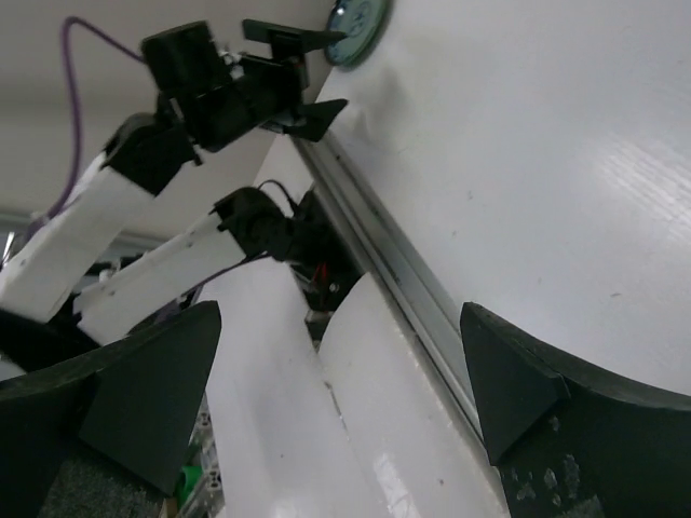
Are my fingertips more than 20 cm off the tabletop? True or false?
true
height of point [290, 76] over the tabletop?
Point [290, 76] is 13.9 cm above the tabletop.
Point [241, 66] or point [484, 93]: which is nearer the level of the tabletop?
Of point [241, 66] and point [484, 93], point [484, 93] is lower.
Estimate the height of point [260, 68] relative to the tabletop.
Relative to the tabletop, the height of point [260, 68] is 16.9 cm.
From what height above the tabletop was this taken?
The camera is 32.8 cm above the tabletop.
